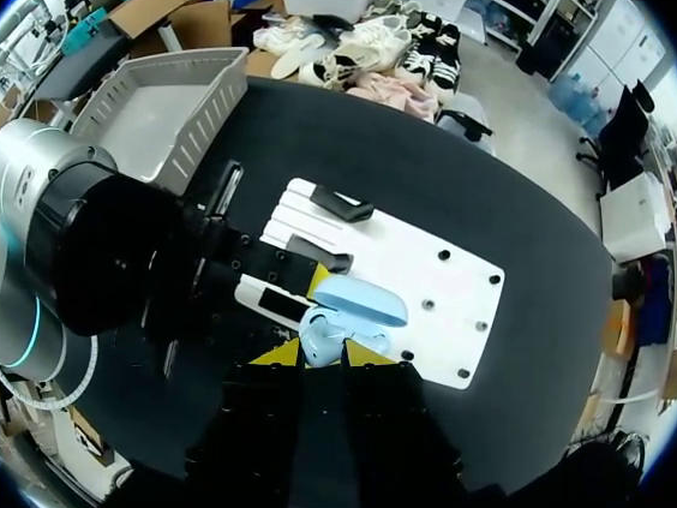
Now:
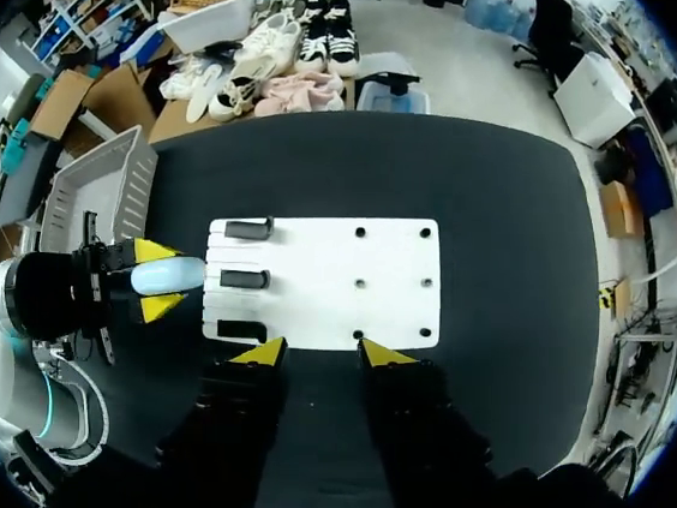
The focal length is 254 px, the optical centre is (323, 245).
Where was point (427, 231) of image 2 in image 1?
[497, 279]
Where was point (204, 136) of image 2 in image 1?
[305, 90]
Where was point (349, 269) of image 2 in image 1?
[424, 287]
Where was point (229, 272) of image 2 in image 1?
[301, 240]
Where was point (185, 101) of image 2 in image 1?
[275, 56]
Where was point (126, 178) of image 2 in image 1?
[213, 92]
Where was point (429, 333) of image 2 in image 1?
[467, 375]
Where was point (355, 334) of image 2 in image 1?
[405, 354]
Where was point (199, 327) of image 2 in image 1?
[234, 286]
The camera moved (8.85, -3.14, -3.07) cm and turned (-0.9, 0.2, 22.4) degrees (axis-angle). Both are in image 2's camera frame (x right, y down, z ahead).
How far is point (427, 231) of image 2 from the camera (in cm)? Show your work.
Match in image 1: (497, 279)
Lens distortion: too large to triangulate
Estimated depth ≈ 29.0 cm
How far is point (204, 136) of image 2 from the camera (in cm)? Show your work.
Match in image 1: (305, 90)
Lens distortion: too large to triangulate
Estimated depth ≈ 37.2 cm
